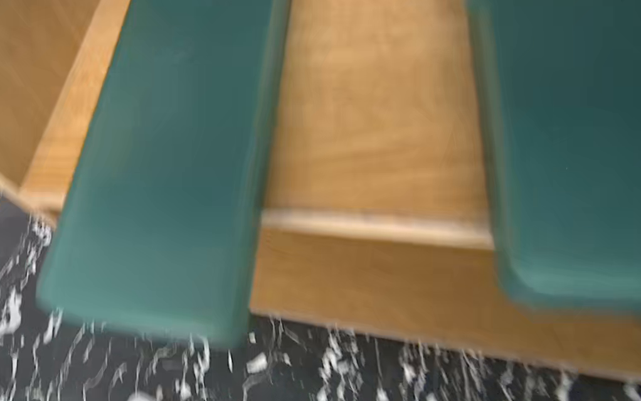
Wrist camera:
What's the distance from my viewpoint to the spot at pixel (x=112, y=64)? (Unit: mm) ~168 mm
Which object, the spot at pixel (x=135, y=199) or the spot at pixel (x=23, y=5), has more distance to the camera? the spot at pixel (x=23, y=5)
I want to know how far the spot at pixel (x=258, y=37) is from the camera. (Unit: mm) ~165 mm
